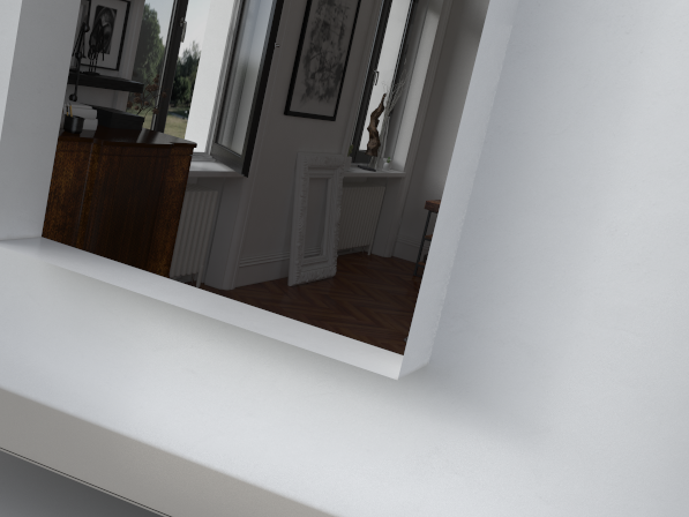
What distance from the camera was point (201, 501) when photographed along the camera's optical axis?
3889mm

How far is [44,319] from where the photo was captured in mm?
4109

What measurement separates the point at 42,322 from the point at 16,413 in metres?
0.40

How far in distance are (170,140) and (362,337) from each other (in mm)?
2338

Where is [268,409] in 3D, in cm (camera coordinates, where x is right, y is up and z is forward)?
(-27, -55, 374)

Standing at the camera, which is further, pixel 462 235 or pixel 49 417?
pixel 49 417

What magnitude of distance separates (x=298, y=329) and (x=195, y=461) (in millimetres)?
731

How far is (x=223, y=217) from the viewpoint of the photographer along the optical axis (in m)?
7.62

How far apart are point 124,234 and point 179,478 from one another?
5.26 ft

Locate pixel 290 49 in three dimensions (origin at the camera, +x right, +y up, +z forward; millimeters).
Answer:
(-389, 1530, 7619)

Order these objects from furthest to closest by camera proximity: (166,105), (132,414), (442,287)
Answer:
1. (166,105)
2. (132,414)
3. (442,287)

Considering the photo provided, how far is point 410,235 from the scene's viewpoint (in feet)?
35.4

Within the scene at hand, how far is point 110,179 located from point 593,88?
2557 millimetres

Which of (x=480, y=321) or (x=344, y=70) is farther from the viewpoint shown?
(x=344, y=70)

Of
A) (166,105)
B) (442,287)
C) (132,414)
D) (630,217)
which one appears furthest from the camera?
(166,105)

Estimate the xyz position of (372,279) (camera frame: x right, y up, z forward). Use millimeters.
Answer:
(255, -195, 9330)

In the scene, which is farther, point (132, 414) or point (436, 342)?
point (132, 414)

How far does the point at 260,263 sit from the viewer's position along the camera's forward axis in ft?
26.5

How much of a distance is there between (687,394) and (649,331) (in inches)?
9.0

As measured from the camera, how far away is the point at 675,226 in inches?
123

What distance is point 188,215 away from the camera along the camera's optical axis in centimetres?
722

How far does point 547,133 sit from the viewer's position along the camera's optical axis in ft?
10.7

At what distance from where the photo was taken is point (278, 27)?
676 cm
